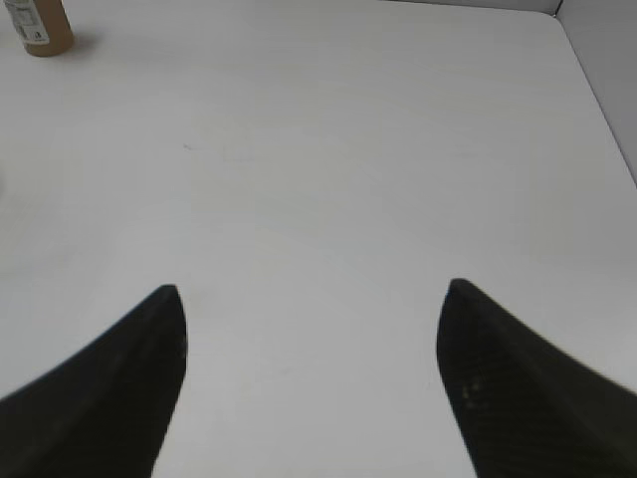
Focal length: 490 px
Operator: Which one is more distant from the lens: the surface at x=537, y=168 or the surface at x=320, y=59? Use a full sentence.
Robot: Out of the surface at x=537, y=168 and the surface at x=320, y=59, the one further from the camera is the surface at x=320, y=59.
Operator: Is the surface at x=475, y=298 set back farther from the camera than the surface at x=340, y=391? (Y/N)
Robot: N.
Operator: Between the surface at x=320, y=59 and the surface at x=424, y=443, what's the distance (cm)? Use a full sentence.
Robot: The surface at x=424, y=443 lies at a distance from the surface at x=320, y=59 of about 39 centimetres.
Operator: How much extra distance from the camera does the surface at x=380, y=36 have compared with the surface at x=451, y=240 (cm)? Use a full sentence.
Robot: In this image, the surface at x=380, y=36 is behind the surface at x=451, y=240 by roughly 18 centimetres.
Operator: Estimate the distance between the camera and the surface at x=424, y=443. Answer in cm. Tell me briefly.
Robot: The depth of the surface at x=424, y=443 is 29 centimetres.
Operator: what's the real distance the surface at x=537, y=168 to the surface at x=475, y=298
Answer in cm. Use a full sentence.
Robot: Taking depth into account, the surface at x=537, y=168 and the surface at x=475, y=298 are 37 centimetres apart.
